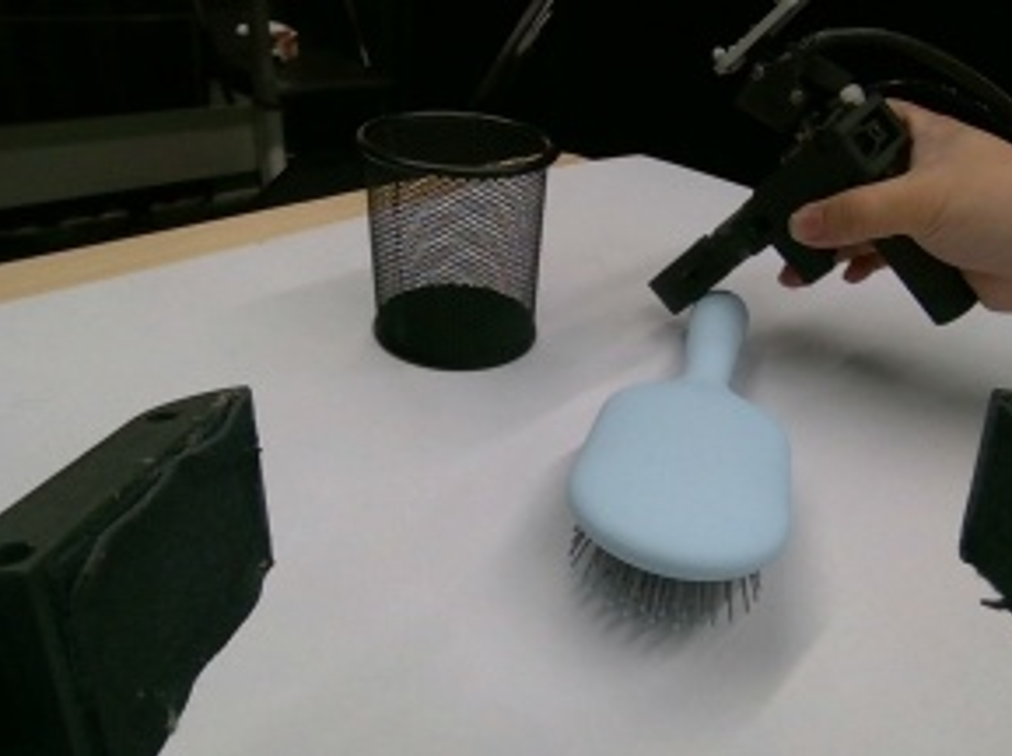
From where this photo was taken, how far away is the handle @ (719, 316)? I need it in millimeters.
375 millimeters.
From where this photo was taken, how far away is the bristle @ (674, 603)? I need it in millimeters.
259 millimeters.
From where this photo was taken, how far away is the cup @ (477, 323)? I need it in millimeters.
354 millimeters.
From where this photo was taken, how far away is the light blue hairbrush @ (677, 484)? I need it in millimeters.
244 millimeters.
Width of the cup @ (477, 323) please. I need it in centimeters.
Close to 7.6 centimeters.
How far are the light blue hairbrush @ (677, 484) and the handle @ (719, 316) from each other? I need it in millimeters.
About 154 millimeters.
